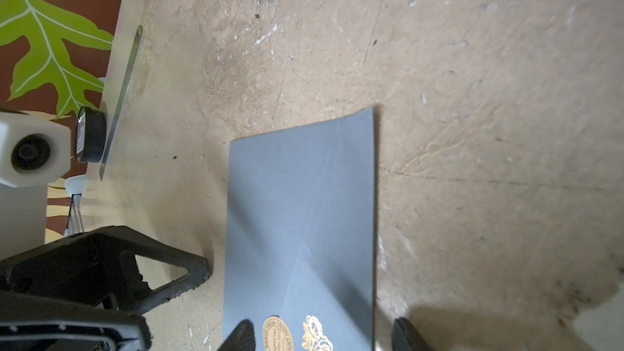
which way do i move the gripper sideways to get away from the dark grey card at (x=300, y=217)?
Right
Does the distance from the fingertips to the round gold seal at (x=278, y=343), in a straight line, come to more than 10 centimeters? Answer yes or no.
No
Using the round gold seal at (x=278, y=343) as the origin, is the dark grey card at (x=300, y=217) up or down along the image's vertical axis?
Up
